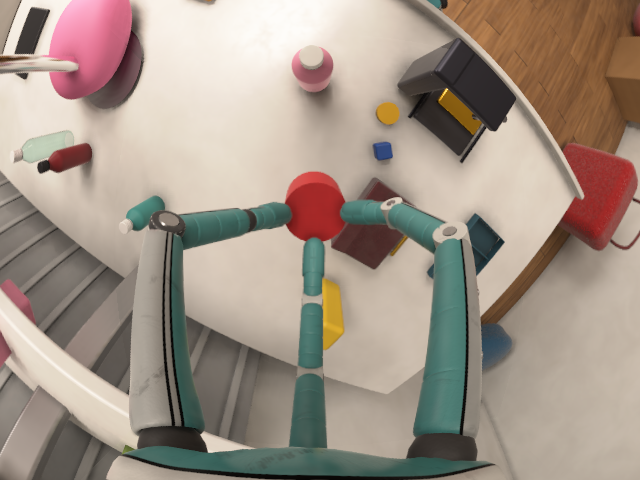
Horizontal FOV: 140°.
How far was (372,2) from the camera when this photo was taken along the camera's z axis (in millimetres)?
388

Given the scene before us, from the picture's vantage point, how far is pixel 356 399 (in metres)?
1.05

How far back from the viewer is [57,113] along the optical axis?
441 mm

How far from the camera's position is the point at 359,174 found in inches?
22.15

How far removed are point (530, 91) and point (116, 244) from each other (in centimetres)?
216.5

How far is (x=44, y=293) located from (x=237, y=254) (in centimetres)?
70.2

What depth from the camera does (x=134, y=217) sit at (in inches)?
18.79

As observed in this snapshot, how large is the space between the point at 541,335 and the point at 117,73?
2.64m

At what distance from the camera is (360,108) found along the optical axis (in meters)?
0.50

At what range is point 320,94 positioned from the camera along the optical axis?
1.595 ft

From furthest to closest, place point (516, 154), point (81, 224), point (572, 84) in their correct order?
point (572, 84)
point (81, 224)
point (516, 154)

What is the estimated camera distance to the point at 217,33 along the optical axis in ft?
1.36

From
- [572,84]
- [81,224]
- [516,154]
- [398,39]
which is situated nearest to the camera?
[398,39]

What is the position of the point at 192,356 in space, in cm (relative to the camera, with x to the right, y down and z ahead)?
(-41.3, 37.7, 72.3)

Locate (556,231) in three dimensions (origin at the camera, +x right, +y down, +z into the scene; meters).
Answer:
(1.854, -0.067, 1.465)

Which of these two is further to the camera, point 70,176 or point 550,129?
point 550,129

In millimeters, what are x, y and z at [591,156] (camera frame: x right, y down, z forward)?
(1653, -508, 917)

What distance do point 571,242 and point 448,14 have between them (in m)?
1.91

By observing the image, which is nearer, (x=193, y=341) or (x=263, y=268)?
(x=263, y=268)

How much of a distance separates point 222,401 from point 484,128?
1035mm

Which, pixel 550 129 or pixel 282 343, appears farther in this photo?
pixel 550 129

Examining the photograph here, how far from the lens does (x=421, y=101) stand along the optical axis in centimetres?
47.2

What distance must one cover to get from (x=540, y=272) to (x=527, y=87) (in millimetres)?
1450
